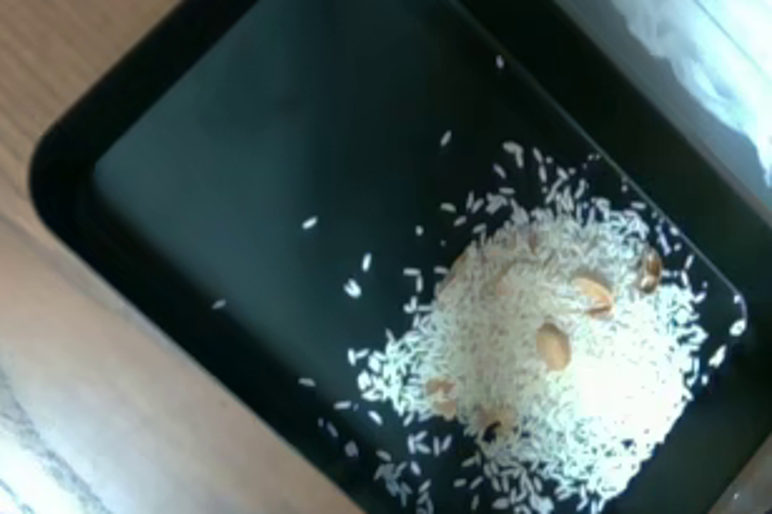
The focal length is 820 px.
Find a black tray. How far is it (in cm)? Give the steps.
Location: (367, 38)
Endpoints: (279, 430), (624, 84)
Span in pixels = √((624 - 279)² + (430 - 84)²) = 489 px
Real span ≈ 19.3 cm
Depth = focal length × real span / span in pixels = 820 × 19.3 / 489 = 32.4 cm
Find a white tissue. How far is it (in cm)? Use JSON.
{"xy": [708, 26], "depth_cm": 31.1}
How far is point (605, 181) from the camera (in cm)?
35.0
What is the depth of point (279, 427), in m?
0.318
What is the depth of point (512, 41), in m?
0.337
